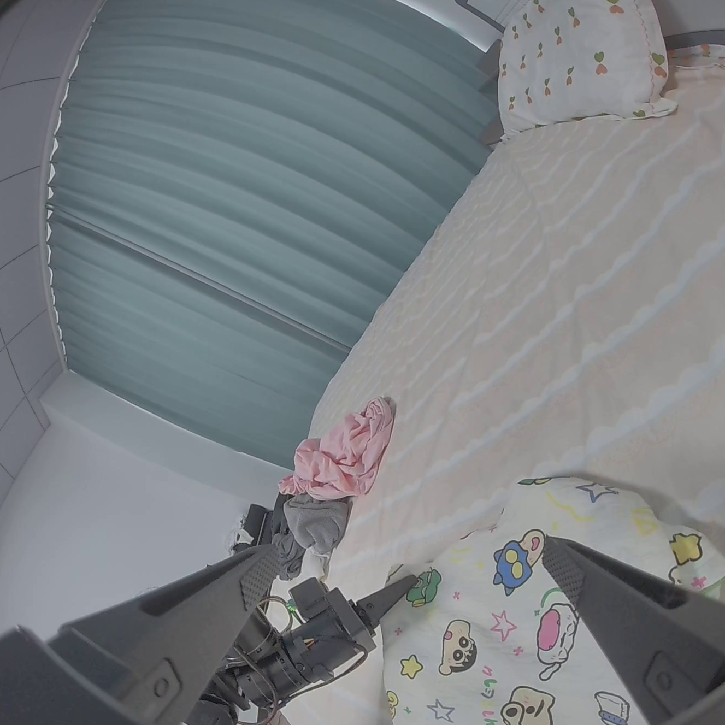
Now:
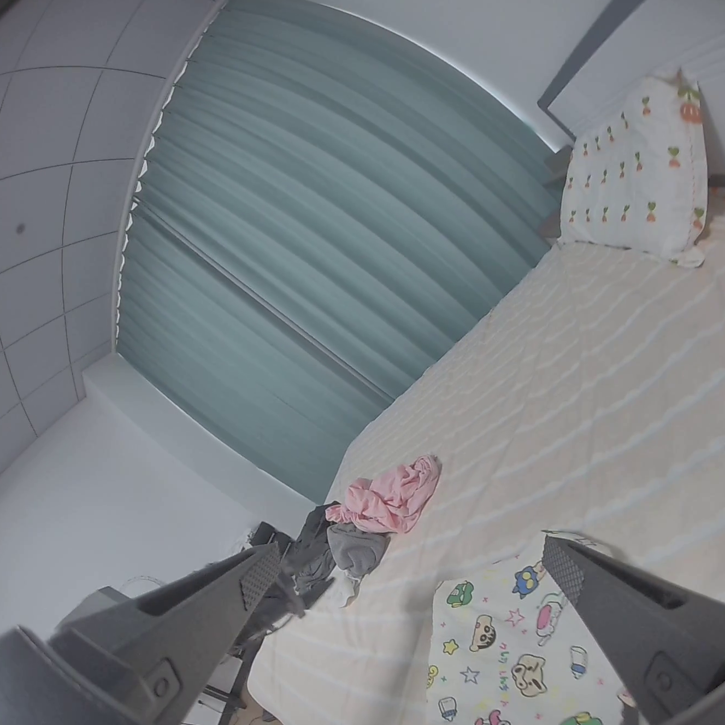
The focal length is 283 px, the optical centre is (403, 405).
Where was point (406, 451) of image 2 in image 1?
[362, 399]
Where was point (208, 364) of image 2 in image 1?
[158, 356]
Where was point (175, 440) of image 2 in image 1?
[145, 443]
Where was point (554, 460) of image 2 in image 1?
[527, 369]
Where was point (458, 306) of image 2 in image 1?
[404, 234]
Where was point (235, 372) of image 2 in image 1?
[186, 357]
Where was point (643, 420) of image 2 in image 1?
[648, 287]
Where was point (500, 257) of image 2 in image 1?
[440, 170]
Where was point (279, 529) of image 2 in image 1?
[269, 508]
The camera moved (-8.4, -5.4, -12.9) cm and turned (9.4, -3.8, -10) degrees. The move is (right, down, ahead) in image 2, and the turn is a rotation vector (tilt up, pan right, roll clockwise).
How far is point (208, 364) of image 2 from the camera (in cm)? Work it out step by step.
Same point in image 1: (158, 356)
Lens distortion: too large to triangulate
Depth ≈ 201.7 cm
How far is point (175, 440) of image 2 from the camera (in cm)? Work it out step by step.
Same point in image 1: (145, 443)
Lens distortion: too large to triangulate
Depth ≈ 222.9 cm
